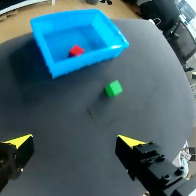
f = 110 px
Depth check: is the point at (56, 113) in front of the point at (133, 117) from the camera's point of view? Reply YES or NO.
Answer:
YES.
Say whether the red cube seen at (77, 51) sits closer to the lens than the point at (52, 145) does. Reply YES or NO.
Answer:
NO.
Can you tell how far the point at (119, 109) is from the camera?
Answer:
~12.2 inches.
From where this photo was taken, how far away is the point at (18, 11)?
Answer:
~38.5 inches.
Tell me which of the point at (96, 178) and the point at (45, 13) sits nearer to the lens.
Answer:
The point at (96, 178).
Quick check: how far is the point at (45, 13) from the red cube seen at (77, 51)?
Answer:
~57.9 inches.
